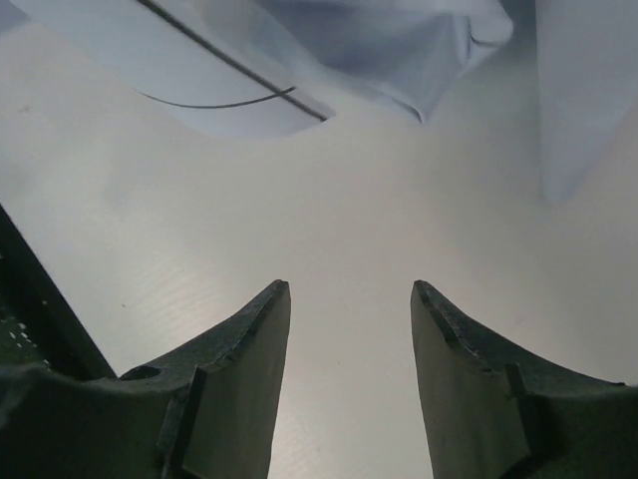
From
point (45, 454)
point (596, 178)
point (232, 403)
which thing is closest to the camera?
point (45, 454)

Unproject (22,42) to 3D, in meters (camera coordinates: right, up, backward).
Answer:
(-0.195, 0.130, -0.300)

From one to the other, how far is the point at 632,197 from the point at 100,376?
393 millimetres

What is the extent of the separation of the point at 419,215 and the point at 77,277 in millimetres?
238

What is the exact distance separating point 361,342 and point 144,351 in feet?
0.494

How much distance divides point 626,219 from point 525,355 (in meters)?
0.267

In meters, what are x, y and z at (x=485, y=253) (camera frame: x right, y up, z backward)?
(0.116, -0.010, -0.290)

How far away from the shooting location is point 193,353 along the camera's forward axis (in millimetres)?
86

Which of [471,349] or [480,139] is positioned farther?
[480,139]

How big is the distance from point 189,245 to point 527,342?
0.245 metres

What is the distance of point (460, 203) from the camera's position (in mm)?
289

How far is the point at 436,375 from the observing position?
100 millimetres

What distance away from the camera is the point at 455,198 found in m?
0.289

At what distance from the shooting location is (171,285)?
30.3 cm

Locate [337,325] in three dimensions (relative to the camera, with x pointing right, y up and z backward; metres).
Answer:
(0.013, -0.060, -0.298)

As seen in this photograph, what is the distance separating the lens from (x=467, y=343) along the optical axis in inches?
3.45

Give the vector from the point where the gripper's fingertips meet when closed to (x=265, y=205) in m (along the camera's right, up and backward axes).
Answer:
(-0.047, 0.040, -0.147)

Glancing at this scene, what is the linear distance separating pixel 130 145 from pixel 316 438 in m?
0.239

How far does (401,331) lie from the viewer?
0.296 metres

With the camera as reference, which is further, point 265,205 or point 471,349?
point 265,205

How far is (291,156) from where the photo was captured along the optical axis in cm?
29.3

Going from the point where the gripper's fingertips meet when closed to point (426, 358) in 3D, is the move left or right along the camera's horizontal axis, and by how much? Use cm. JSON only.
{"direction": "right", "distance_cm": 1.8}

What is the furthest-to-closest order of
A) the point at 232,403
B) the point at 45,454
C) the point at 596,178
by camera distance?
the point at 596,178 → the point at 232,403 → the point at 45,454

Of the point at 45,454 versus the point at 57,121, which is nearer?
the point at 45,454

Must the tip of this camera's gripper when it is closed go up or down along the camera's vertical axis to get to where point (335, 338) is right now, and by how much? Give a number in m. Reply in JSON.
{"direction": "down", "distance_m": 0.052}

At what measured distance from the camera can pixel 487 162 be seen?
0.286 metres

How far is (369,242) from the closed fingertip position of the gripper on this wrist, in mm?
147
